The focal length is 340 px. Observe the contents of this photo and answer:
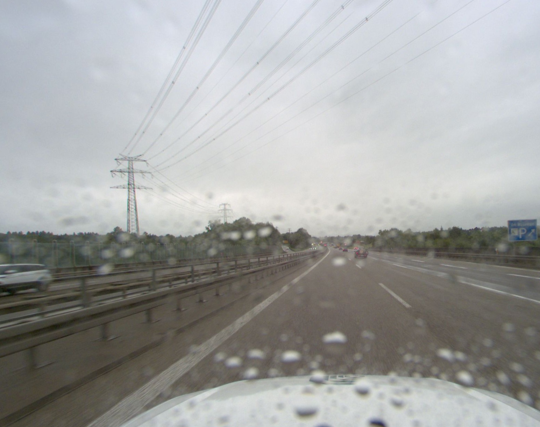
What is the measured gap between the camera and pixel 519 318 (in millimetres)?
6181

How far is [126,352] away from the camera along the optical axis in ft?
17.8

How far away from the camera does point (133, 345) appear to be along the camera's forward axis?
5734mm

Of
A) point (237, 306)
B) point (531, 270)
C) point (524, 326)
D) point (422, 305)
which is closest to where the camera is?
point (524, 326)

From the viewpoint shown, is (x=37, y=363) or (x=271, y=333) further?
(x=271, y=333)

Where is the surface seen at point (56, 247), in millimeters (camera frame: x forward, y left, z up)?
(34642, 18736, -3209)

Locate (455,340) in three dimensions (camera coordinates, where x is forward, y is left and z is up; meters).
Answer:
(5.04, -3.10, -2.07)

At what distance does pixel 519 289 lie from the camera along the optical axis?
10333 mm

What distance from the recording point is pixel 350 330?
6117 mm

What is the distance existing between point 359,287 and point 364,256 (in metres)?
37.4

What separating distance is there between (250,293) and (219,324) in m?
4.59

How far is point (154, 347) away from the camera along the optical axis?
569cm

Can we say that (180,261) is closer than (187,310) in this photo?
No

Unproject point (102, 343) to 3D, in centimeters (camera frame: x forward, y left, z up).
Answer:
(588, 262, -209)

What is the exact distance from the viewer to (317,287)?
13.4 m

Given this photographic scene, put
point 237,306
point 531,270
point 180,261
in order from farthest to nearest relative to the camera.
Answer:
point 180,261
point 531,270
point 237,306

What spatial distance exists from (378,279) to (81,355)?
13.3 m

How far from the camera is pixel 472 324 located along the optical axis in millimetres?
5968

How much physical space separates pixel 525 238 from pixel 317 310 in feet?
83.6

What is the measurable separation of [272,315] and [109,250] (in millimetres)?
38511

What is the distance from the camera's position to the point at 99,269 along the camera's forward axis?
39654 mm

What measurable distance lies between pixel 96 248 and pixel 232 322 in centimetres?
3703

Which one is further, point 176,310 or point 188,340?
point 176,310
